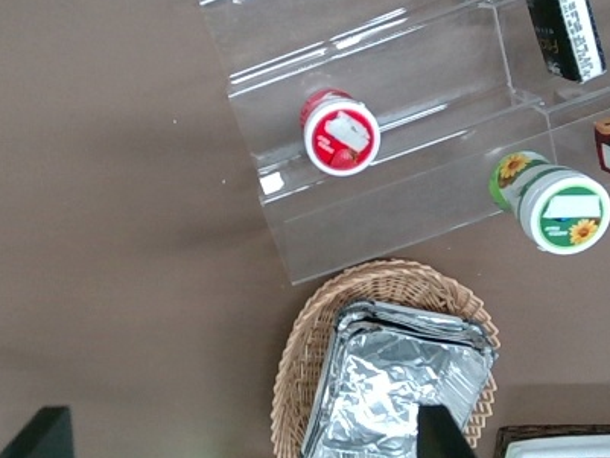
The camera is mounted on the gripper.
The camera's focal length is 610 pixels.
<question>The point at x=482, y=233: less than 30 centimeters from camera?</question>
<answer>no</answer>
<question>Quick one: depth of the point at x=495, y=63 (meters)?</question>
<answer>0.566 meters</answer>
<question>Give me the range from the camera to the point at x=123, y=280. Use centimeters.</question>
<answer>61.7 centimeters</answer>
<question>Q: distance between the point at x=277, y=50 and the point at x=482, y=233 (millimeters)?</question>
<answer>279 millimeters</answer>
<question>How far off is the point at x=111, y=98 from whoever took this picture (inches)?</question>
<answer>21.8 inches</answer>
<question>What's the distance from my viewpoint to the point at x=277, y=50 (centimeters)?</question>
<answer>54.4 centimeters</answer>
